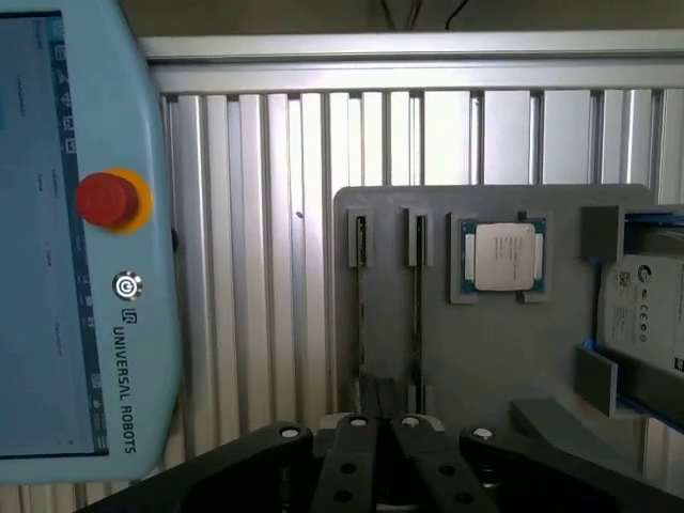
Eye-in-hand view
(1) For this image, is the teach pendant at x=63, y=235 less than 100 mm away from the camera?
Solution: no
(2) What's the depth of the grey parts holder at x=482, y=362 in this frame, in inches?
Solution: 11.1 in
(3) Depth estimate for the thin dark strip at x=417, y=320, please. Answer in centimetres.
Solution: 26.8 cm
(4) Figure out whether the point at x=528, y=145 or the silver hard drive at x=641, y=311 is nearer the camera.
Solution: the silver hard drive at x=641, y=311
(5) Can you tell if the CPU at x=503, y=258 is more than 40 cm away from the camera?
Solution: no
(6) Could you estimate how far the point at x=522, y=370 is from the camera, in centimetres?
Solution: 28.2 cm
